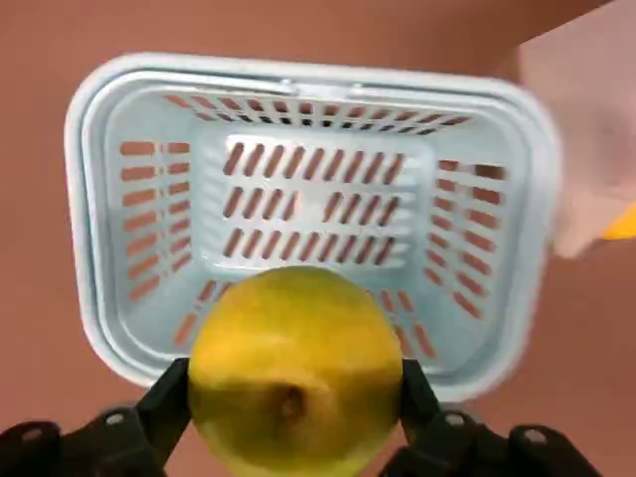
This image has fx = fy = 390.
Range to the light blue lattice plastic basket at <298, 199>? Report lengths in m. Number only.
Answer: 0.433
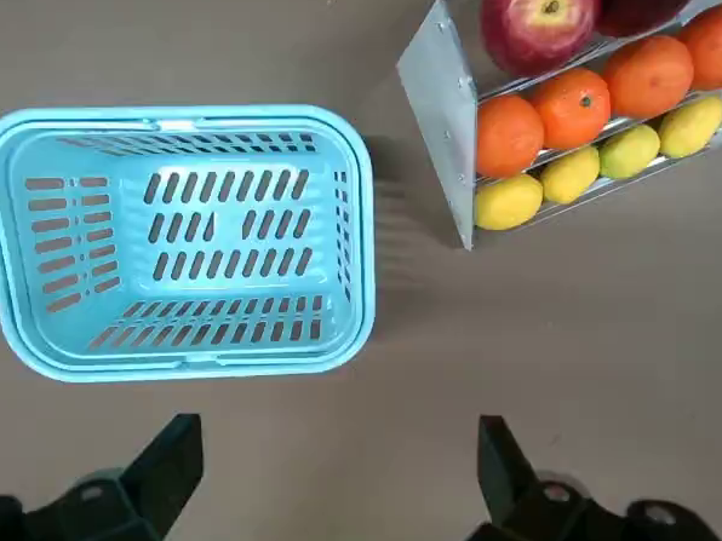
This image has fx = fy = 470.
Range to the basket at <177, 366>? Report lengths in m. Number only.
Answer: 0.422
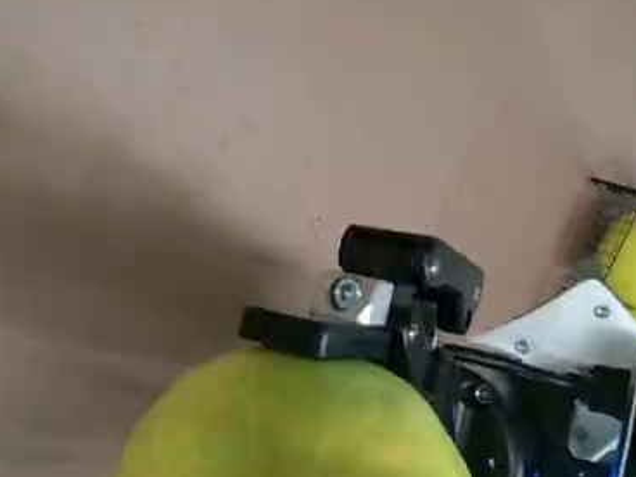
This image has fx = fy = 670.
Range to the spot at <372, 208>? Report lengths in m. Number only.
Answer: 0.557
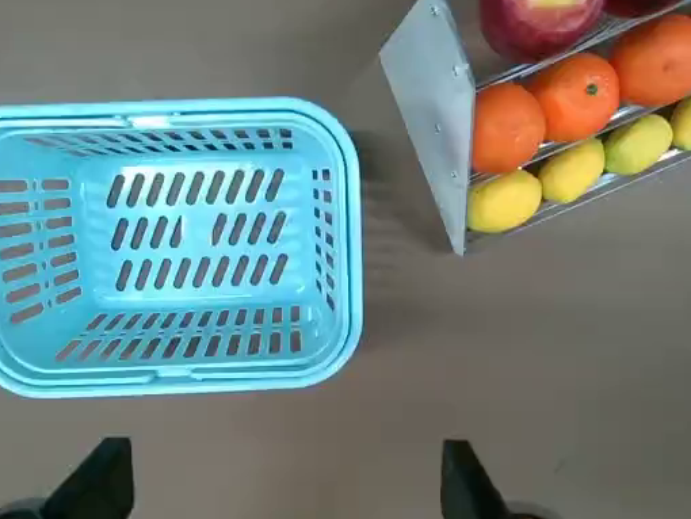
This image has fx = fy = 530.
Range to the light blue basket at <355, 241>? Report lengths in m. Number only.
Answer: 0.421
